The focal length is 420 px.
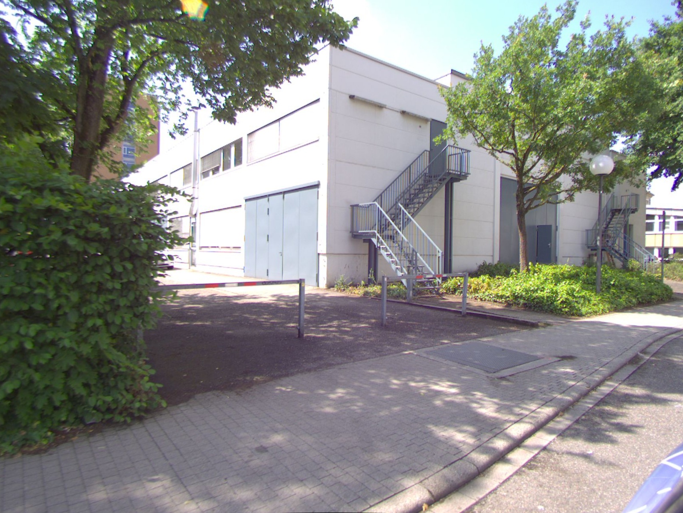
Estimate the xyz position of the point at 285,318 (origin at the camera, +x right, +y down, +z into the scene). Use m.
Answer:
(-1.06, 1.14, 8.06)

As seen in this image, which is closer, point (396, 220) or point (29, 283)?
point (29, 283)

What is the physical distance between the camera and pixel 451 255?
1660cm

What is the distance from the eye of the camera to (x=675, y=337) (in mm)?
7799

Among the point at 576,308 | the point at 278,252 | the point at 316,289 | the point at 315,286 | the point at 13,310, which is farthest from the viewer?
the point at 278,252

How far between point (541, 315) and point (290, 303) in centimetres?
575

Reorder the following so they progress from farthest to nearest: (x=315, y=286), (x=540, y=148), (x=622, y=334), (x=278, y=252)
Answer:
(x=278, y=252) > (x=315, y=286) > (x=540, y=148) > (x=622, y=334)

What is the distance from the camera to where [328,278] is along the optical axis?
13996 mm

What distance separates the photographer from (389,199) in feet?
50.9

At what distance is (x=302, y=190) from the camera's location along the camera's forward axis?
15.0 meters

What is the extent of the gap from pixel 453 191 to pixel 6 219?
16663 millimetres

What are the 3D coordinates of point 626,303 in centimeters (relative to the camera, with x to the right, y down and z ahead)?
(755, 118, 1136)

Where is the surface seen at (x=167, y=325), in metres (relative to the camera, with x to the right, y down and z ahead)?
(-2.95, 1.12, 7.17)

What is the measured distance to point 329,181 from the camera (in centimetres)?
1389

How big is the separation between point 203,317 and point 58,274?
4814mm

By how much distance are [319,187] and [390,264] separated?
3913mm

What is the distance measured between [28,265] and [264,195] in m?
14.3

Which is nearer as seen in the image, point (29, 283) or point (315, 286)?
point (29, 283)

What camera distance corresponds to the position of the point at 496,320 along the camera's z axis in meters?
8.84

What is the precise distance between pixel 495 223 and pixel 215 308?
1478 centimetres

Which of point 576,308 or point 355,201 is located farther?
point 355,201

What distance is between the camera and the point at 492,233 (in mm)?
19788

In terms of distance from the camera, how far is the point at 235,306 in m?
9.51
